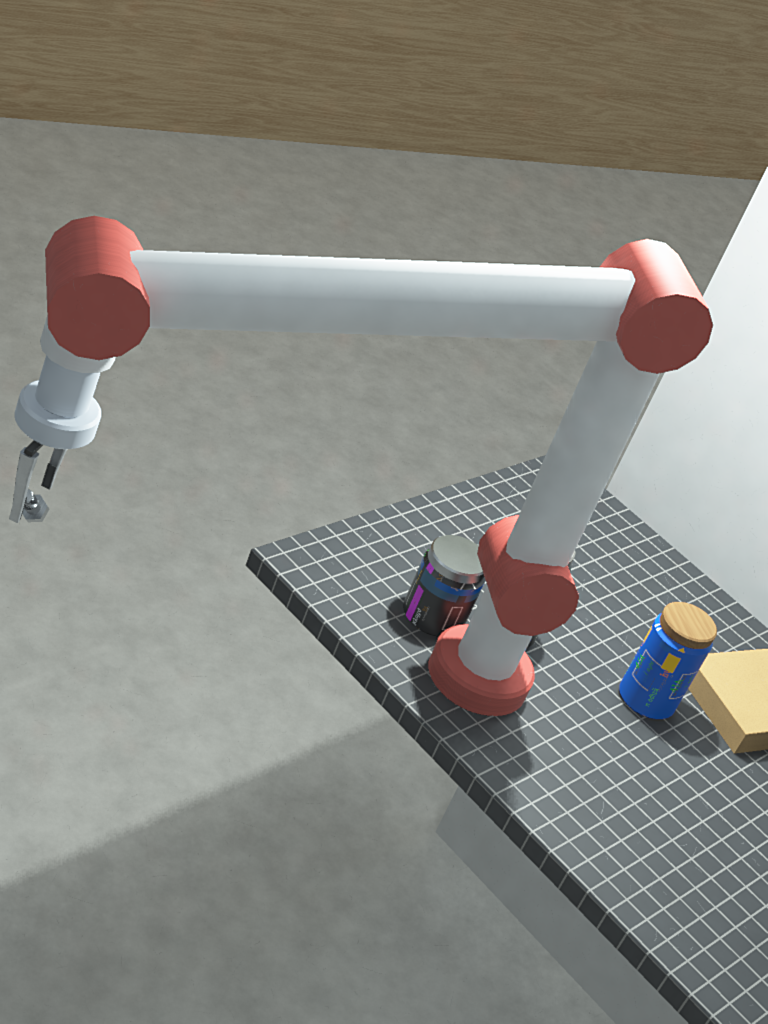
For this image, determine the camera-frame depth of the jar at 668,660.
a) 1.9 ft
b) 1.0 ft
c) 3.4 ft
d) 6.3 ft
d)
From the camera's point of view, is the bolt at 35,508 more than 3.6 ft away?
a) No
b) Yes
b)
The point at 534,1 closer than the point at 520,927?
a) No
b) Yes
a)
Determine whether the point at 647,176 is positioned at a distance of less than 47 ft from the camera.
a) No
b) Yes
b)
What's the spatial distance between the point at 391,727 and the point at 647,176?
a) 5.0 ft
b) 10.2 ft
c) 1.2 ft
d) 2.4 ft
b)
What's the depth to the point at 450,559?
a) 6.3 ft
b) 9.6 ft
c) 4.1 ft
a)
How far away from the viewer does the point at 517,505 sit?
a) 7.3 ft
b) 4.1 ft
a)
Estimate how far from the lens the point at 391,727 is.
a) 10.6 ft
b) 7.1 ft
a)
